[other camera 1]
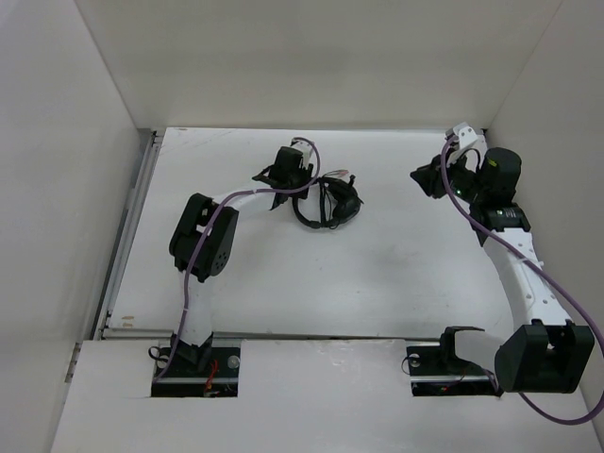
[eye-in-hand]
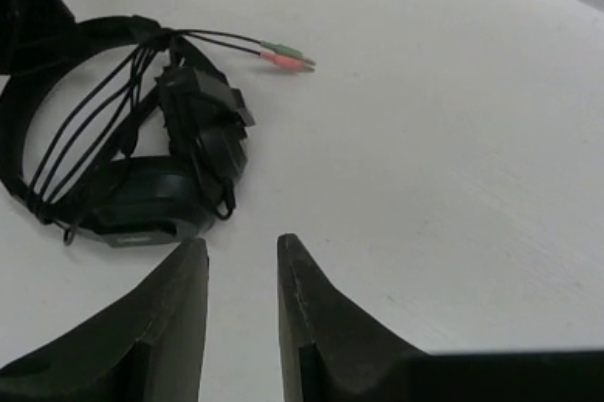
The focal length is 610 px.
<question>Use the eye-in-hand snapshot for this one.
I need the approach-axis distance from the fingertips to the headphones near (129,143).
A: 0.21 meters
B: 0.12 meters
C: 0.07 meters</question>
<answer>A</answer>
